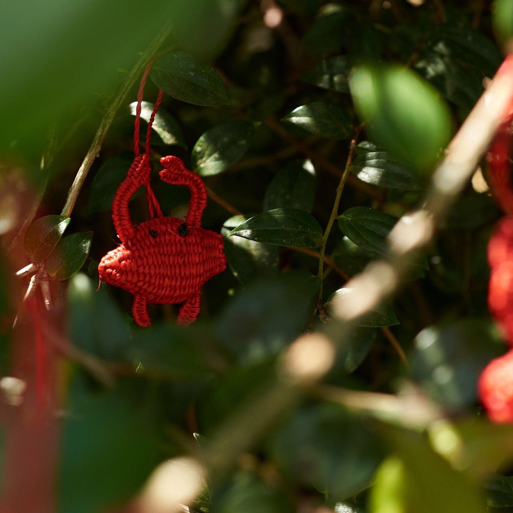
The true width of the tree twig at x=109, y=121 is 4 millimeters.
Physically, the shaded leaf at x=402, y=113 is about 40 millimeters in length.
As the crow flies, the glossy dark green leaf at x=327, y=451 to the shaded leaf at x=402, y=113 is 116 millimeters.
